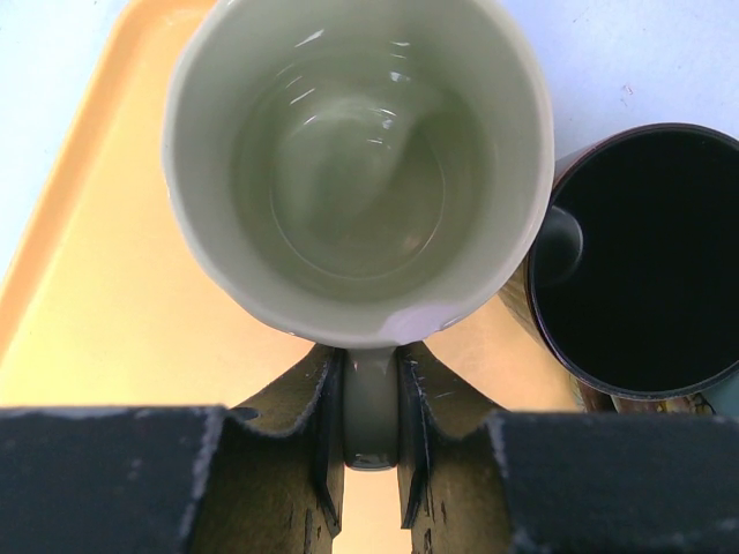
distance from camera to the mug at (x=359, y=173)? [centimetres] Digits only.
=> 15.6
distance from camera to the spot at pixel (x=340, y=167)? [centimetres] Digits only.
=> 15.5
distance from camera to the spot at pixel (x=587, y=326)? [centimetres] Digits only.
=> 15.3
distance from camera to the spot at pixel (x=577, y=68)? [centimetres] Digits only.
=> 18.9
